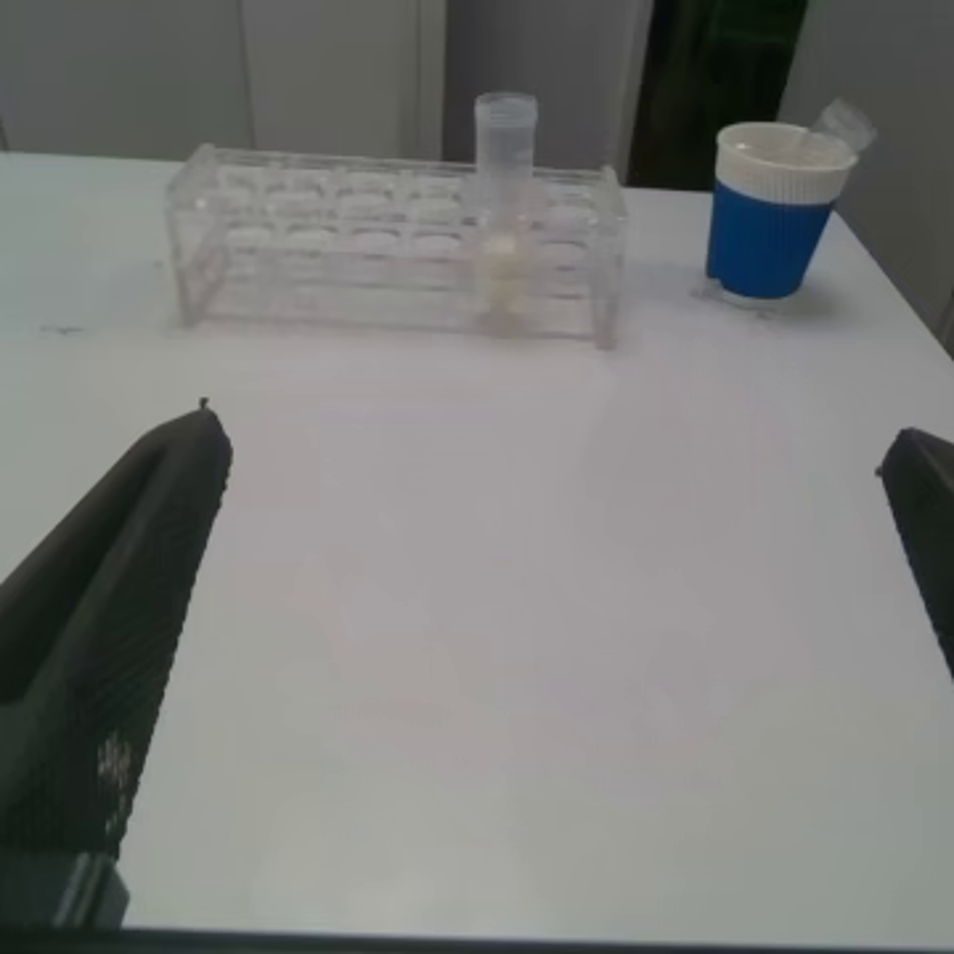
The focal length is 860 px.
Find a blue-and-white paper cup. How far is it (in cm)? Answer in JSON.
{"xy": [783, 173], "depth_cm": 46.1}
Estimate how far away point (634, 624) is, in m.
0.328
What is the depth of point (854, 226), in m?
1.538
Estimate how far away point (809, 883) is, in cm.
25.5
